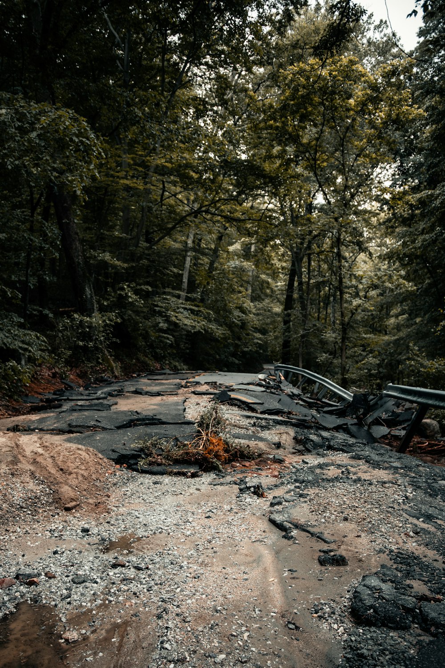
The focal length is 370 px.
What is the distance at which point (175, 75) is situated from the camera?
1536 centimetres

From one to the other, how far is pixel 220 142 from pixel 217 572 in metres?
14.8

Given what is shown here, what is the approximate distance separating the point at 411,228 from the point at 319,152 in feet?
19.1

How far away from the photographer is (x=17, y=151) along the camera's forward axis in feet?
22.3

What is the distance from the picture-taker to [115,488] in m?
3.84

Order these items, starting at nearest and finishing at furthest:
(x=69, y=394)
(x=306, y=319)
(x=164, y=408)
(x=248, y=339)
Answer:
(x=164, y=408) → (x=69, y=394) → (x=306, y=319) → (x=248, y=339)

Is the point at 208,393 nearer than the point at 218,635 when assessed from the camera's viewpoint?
No

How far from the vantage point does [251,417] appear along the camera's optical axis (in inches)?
266

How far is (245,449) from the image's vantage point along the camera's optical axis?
16.3 ft

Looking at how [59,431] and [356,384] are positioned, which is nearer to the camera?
[59,431]

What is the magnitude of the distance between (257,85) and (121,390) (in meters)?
19.5

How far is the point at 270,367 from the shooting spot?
17938 mm

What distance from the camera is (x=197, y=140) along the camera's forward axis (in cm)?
1339

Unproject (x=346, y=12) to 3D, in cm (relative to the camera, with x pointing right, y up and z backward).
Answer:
(166, 429, -495)

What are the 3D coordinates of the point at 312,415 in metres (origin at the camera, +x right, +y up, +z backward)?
(1.81, -1.64, -7.46)

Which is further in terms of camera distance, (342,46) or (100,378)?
(100,378)

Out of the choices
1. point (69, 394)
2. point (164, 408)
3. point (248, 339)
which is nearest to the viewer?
point (164, 408)

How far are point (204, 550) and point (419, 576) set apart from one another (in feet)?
4.62

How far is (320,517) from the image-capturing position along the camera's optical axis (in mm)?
3066

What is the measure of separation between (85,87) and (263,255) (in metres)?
9.64

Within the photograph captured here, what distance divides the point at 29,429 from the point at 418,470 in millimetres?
5242

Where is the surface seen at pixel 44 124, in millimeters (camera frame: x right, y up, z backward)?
(-3252, 3820, -6754)

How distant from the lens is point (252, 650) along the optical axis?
178cm
